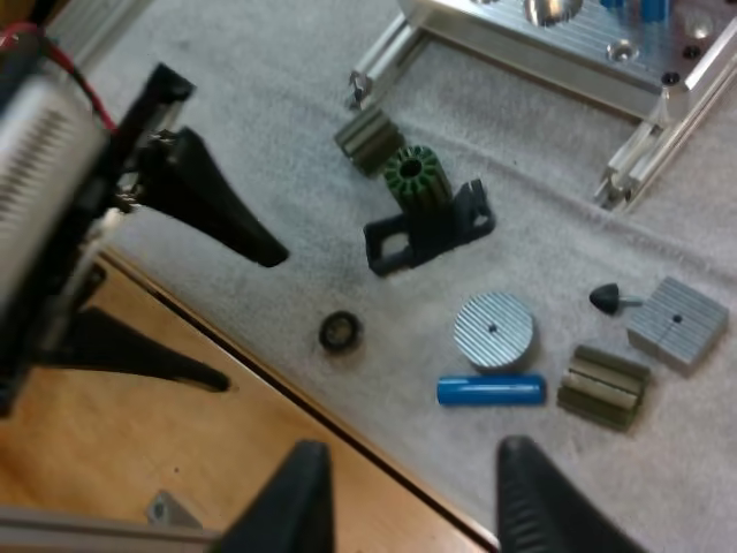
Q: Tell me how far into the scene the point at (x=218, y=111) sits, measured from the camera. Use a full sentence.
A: The z-distance from the camera to the point at (x=218, y=111) is 62.4 centimeters.
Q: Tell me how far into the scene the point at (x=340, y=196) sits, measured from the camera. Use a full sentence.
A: The z-distance from the camera to the point at (x=340, y=196) is 54.0 centimeters.
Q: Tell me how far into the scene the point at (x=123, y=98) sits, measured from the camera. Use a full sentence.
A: The z-distance from the camera to the point at (x=123, y=98) is 67.7 centimeters.
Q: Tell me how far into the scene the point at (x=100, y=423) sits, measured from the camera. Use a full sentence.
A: The z-distance from the camera to the point at (x=100, y=423) is 53.1 centimeters.
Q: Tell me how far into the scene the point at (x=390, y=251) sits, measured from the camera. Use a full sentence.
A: The z-distance from the camera to the point at (x=390, y=251) is 50.1 centimeters.
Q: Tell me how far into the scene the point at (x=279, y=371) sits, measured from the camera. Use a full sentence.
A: The z-distance from the camera to the point at (x=279, y=371) is 49.9 centimeters.
